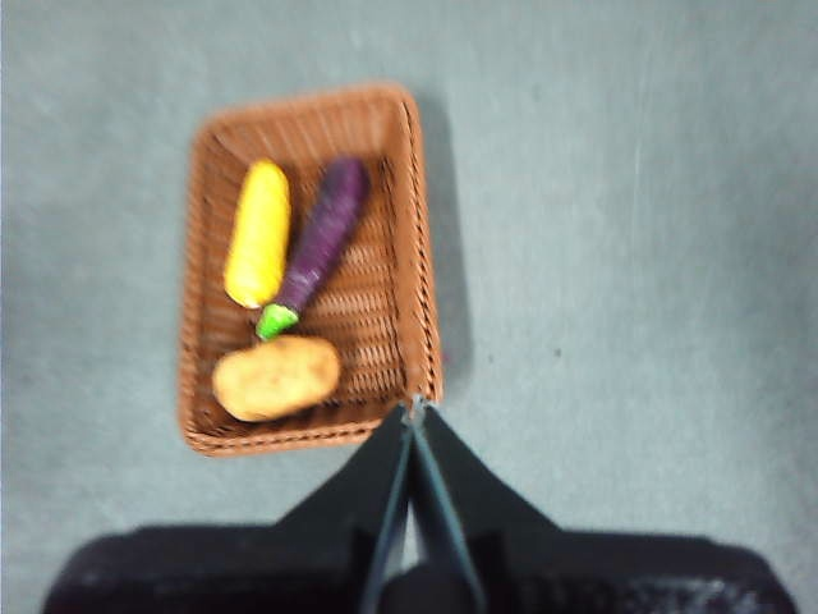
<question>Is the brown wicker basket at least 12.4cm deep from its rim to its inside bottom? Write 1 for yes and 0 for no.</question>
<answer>0</answer>
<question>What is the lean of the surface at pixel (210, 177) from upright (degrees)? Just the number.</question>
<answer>10</answer>
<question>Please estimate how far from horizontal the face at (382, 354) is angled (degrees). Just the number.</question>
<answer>3</answer>
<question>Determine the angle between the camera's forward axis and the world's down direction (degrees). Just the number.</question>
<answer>20</answer>
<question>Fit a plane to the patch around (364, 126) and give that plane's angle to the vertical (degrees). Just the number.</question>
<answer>19</answer>
